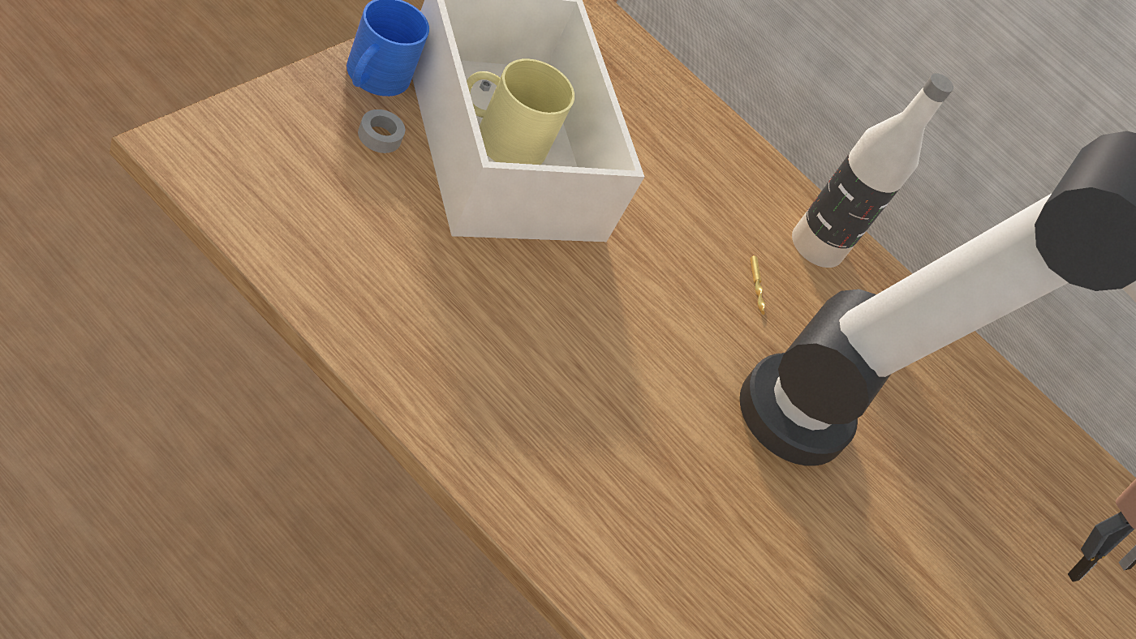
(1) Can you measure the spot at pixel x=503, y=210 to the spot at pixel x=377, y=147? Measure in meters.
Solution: 0.18 m
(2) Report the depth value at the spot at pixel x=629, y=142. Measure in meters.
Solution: Maybe 1.65 m.
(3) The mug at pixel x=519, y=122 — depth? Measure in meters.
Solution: Roughly 1.67 m from the viewpoint.
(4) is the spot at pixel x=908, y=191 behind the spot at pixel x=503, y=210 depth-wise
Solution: Yep
